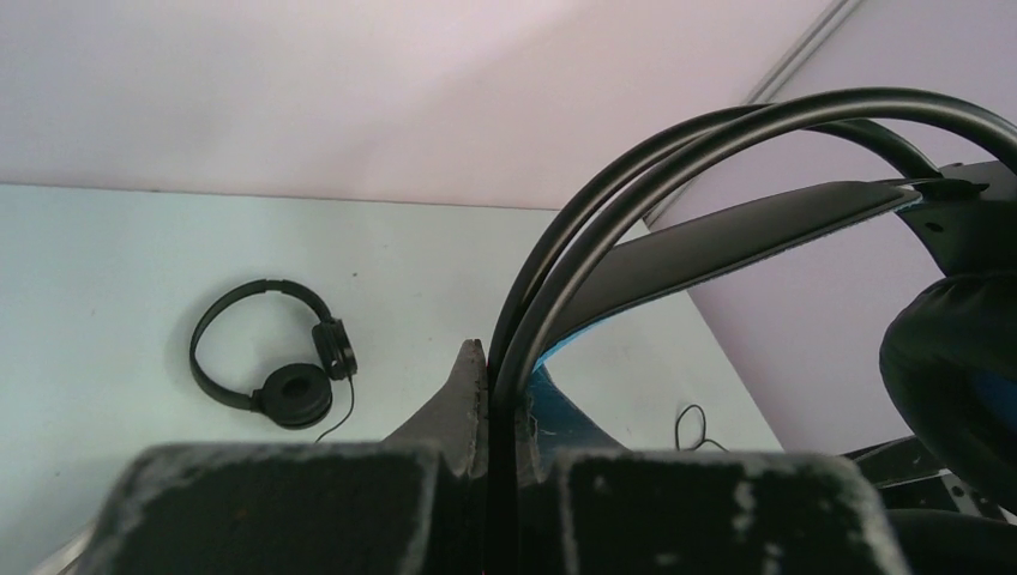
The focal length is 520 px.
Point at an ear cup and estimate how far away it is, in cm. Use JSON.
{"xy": [294, 395], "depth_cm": 54.0}
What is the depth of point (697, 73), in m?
0.84
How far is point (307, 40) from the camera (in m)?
0.56
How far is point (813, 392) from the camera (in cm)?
89.6
